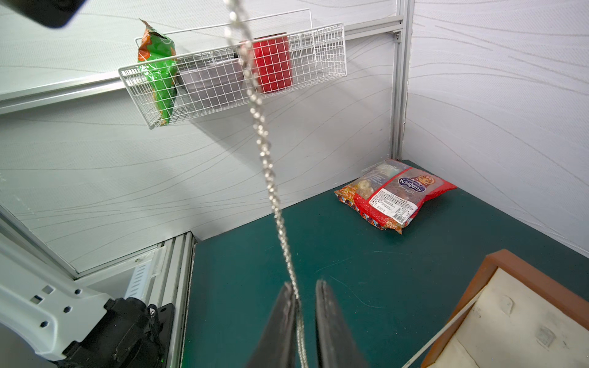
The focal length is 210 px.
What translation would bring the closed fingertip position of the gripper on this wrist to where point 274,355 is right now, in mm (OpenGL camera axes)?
(-8, 5, 38)

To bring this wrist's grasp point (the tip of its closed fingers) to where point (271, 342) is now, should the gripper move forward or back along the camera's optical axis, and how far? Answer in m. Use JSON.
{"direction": "back", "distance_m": 0.034}

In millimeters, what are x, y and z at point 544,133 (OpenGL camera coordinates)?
(468, 81, -396)

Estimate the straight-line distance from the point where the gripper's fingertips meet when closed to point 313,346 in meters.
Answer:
0.322

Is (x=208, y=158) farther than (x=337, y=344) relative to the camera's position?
Yes

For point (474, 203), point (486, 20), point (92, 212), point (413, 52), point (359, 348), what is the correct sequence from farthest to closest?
point (413, 52), point (474, 203), point (92, 212), point (486, 20), point (359, 348)

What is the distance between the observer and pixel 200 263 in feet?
1.695

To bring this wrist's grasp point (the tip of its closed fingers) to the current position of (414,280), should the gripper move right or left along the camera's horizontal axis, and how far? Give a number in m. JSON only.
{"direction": "right", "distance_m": 0.219}

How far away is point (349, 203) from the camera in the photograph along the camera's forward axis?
59.7cm

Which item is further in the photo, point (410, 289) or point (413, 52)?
point (413, 52)

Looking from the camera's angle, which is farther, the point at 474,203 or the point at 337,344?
the point at 474,203

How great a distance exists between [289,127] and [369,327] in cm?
46.5

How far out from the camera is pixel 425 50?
571mm

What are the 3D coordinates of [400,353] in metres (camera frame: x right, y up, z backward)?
(0.151, -0.251, -0.317)

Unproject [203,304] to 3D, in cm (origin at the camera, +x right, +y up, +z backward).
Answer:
(-20.4, -24.3, -42.7)

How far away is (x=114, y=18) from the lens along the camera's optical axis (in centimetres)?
37.6

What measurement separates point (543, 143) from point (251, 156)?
0.640 m

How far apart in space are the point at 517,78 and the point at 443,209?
0.983 feet

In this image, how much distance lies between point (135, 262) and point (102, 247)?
89 millimetres

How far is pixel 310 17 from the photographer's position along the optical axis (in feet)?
1.606

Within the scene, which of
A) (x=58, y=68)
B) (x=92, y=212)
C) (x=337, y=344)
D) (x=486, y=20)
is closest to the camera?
(x=337, y=344)

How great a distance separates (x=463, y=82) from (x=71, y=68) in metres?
0.831

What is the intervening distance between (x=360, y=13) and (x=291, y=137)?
34.3 centimetres

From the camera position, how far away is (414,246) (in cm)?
46.6

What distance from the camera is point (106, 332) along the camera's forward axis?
10.03 inches

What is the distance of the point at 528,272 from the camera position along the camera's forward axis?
16.7 centimetres

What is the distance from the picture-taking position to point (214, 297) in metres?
0.435
